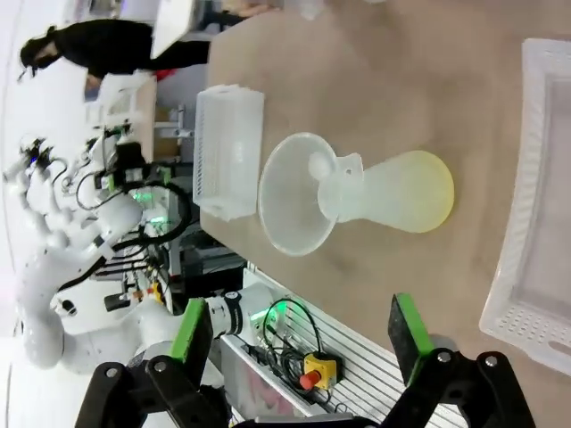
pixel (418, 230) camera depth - 39 cm
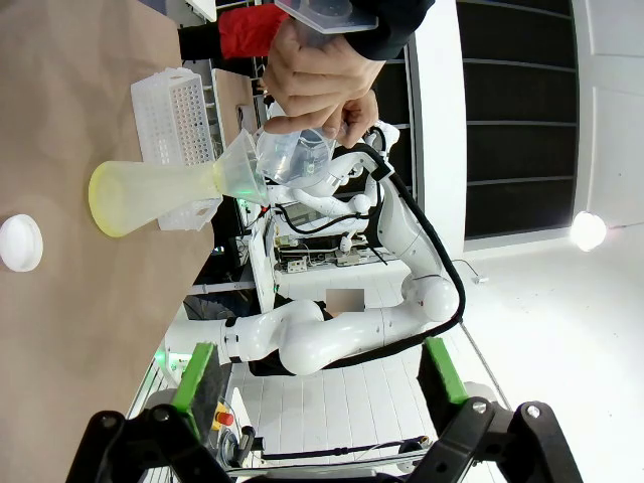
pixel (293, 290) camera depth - 465 cm
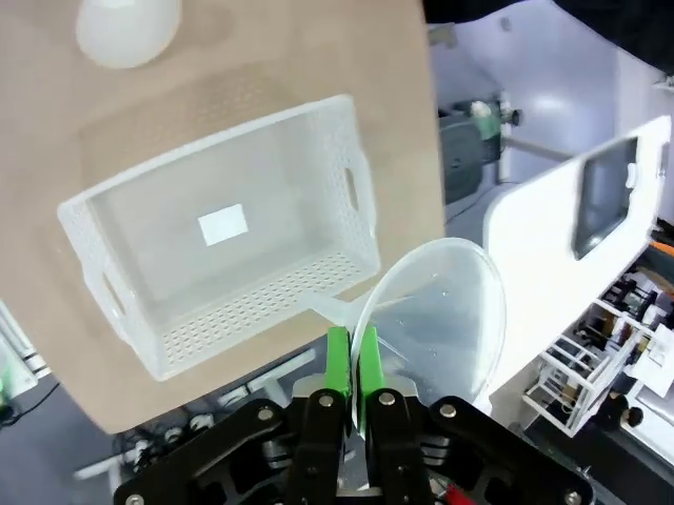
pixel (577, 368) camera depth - 285 cm
